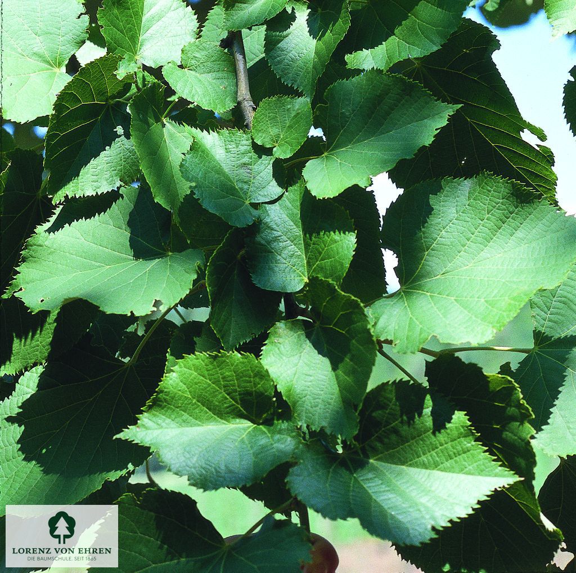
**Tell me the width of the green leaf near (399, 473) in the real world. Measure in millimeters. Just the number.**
74

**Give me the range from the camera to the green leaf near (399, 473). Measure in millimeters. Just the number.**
415

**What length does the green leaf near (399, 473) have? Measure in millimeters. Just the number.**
105

